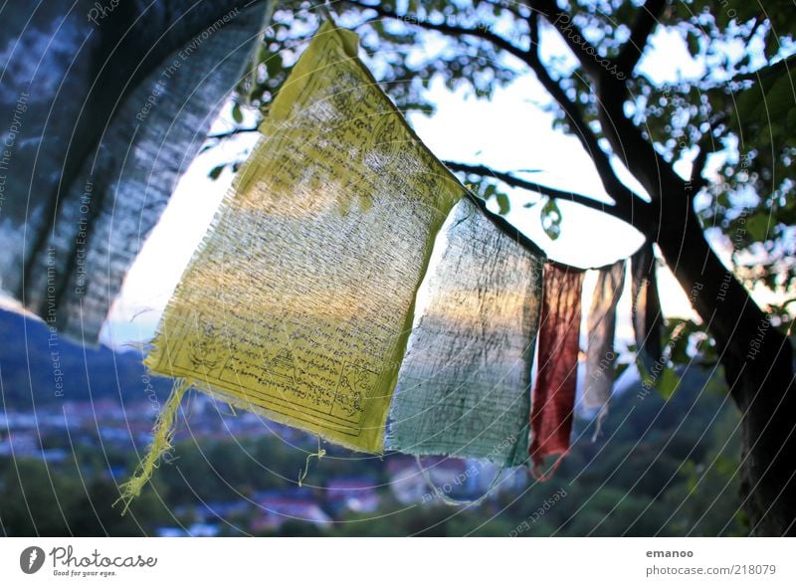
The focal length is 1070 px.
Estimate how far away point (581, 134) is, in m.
1.039
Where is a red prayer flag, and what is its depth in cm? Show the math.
Location: (556, 366)
Endpoints: (542, 480), (564, 267)
Size in pixels = sqrt((564 - 542)^2 + (480 - 267)^2) = 214 px
Actual size ≈ 20.0 cm
Depth = focal length * actual size / size in pixels = 1070 * 20.0 / 214 = 100.0 cm
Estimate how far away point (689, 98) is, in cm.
108.9
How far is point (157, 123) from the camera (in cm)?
81.3
